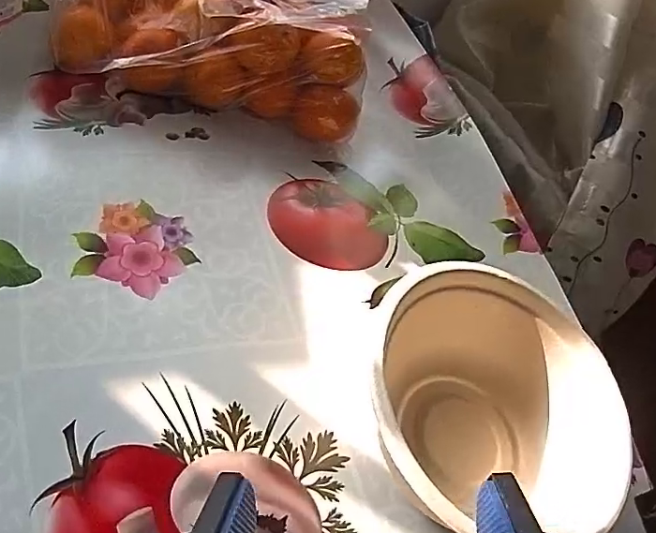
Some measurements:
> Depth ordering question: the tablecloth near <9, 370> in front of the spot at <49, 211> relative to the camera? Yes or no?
yes
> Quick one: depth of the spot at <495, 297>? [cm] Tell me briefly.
The camera is separated from the spot at <495, 297> by 25.6 centimetres.
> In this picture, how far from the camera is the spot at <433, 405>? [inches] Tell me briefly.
From where the picture was taken, the spot at <433, 405> is about 9.9 inches away.
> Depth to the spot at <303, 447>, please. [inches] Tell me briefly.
The estimated depth of the spot at <303, 447> from the camera is 8.8 inches.
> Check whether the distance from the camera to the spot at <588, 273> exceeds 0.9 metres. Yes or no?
no
